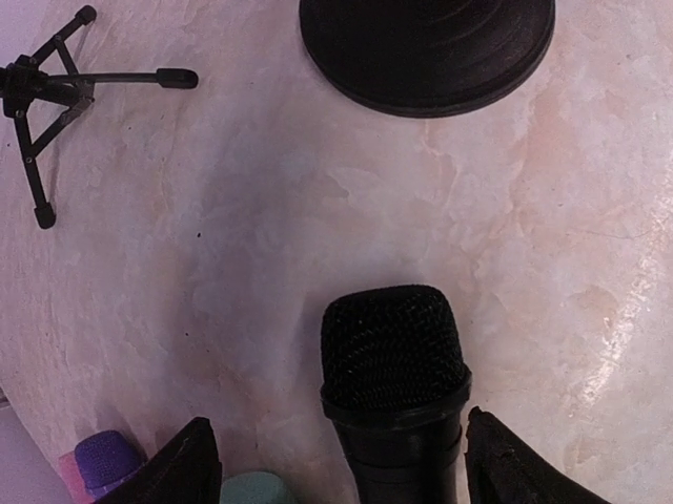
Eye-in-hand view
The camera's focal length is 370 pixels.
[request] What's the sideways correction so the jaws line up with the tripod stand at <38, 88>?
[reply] Maybe 18.6 centimetres left.
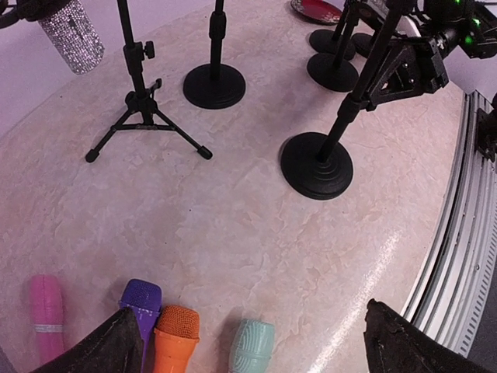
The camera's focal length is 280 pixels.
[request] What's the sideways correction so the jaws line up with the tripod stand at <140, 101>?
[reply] Maybe 14.5 centimetres left.
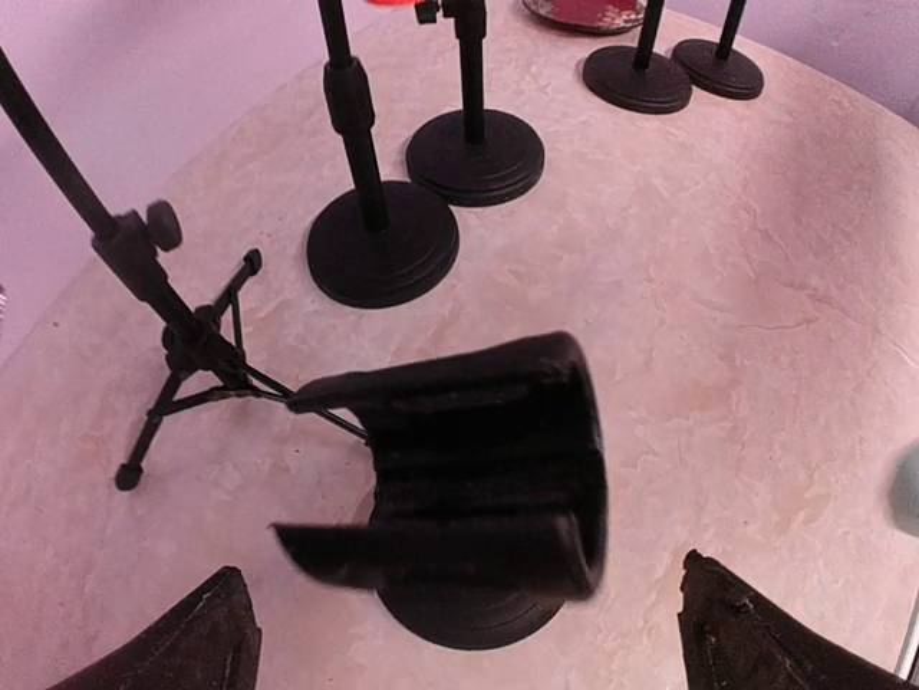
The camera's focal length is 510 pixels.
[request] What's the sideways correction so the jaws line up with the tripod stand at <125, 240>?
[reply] Maybe 13.6 centimetres left.
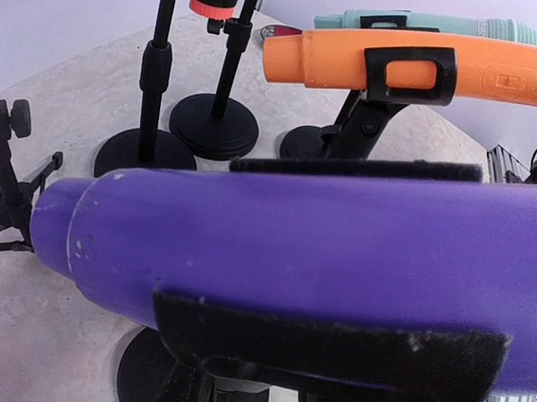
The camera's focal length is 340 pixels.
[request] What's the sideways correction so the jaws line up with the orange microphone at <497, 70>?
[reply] Maybe 12.0 centimetres right.
